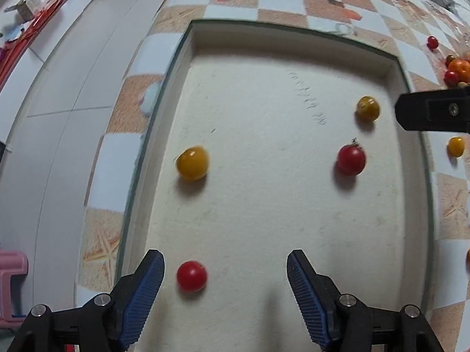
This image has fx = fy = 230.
Depth-wise, the shallow white tray or the small red tomato at <352, 157>: which comes first?
the small red tomato
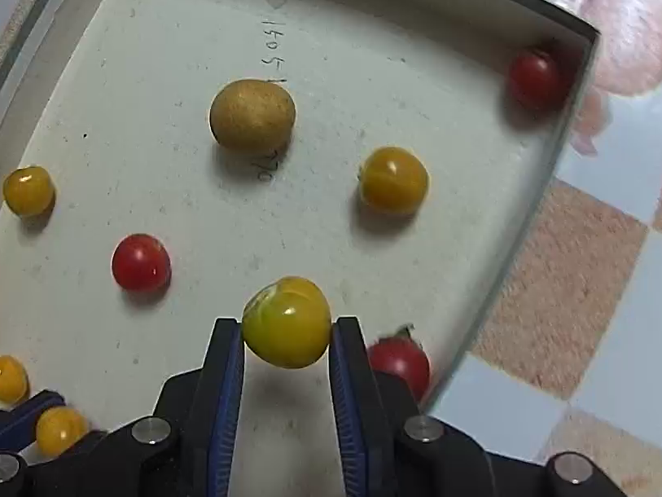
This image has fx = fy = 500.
Depth-wise, the yellow tomato at <392, 180> or the yellow-green tomato at <288, 316>: which comes first?
the yellow-green tomato
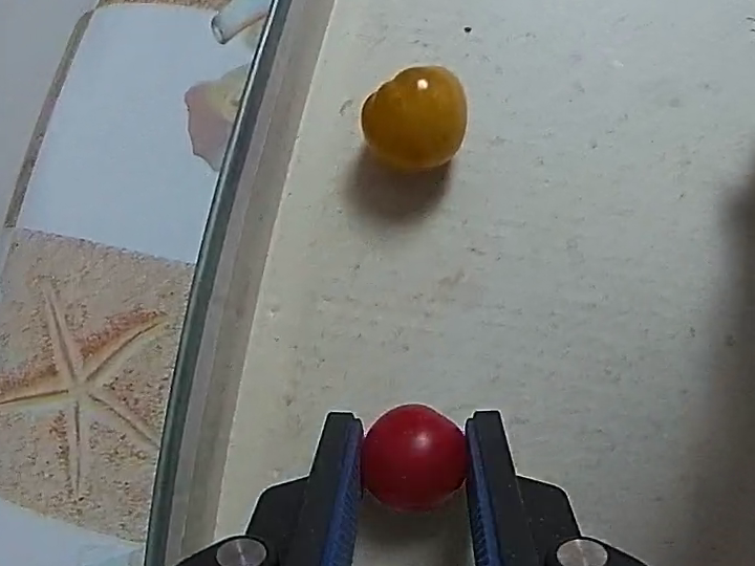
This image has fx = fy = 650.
Depth-wise, the red cherry tomato at <412, 450> or the shallow white tray: which comes first?
the red cherry tomato
